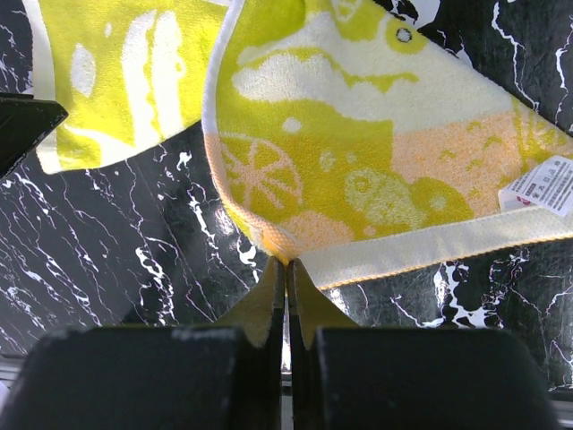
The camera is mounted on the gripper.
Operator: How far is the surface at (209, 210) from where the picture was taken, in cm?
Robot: 32.8
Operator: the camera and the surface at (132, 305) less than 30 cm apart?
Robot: No.
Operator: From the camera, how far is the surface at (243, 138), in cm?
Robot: 21.2
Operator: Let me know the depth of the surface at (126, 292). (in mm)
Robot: 437
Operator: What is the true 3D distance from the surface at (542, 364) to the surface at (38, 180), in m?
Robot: 0.531
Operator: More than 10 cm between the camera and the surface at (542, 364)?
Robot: Yes.
